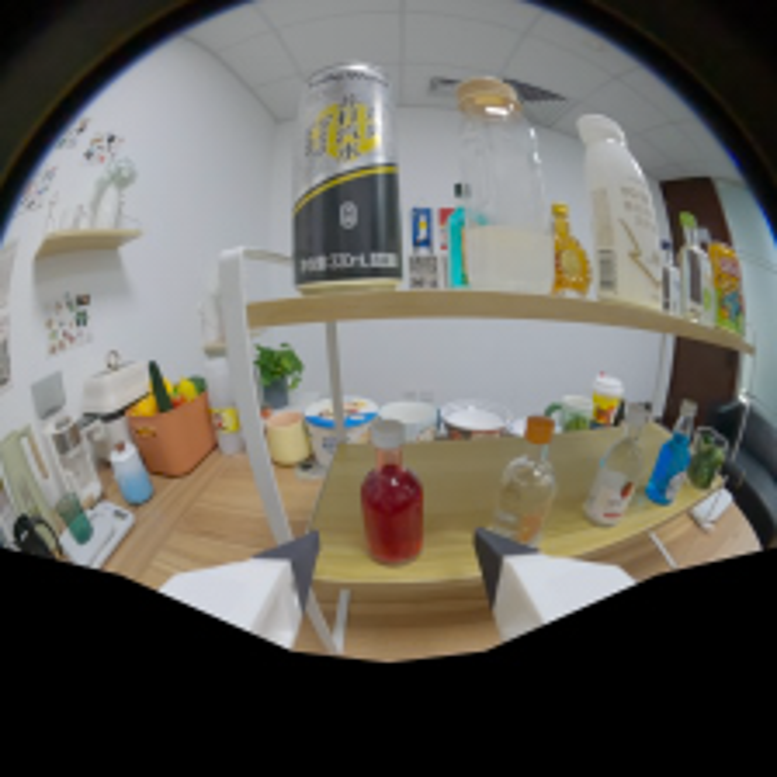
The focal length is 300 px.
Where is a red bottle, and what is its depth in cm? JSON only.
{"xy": [393, 497], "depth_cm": 16.1}
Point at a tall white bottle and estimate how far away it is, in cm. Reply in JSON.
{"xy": [626, 248], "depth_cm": 11.8}
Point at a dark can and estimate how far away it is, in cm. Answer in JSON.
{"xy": [345, 175], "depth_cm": 10.6}
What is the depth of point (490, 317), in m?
0.113
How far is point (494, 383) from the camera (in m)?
2.032
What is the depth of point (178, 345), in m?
0.977
